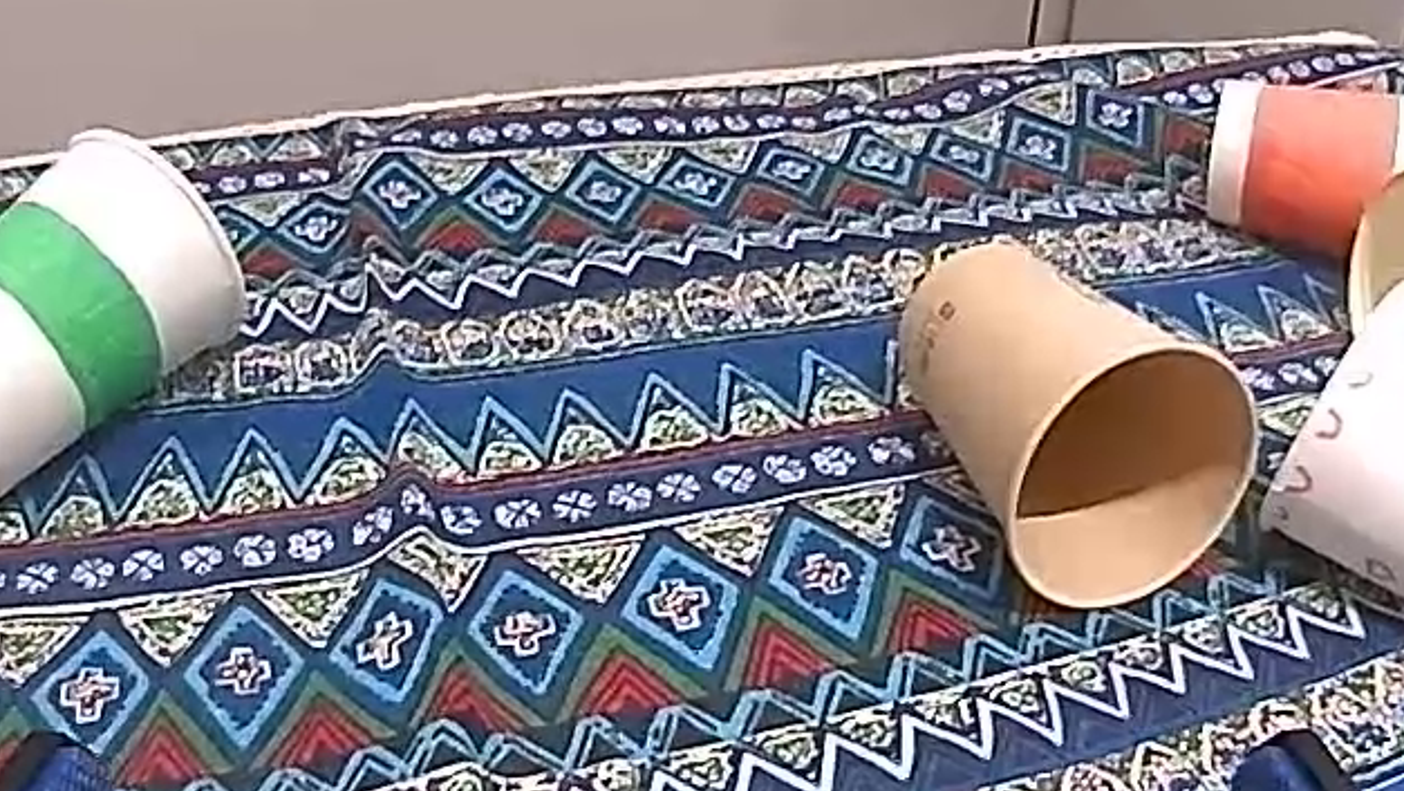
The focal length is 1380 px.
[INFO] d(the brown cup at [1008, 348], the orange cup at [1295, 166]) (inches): 7.8
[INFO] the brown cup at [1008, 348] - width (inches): 3.8
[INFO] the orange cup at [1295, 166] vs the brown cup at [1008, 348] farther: orange cup
